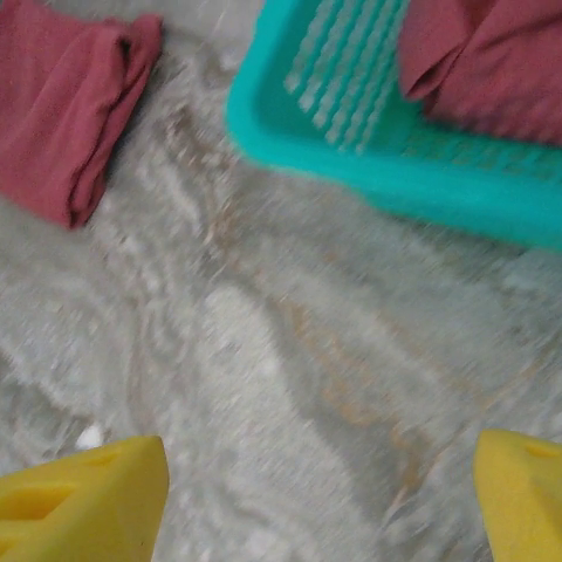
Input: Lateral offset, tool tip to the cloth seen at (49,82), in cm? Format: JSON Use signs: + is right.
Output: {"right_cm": -21.3}
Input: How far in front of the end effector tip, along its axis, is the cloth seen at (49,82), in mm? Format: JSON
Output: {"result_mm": 328}
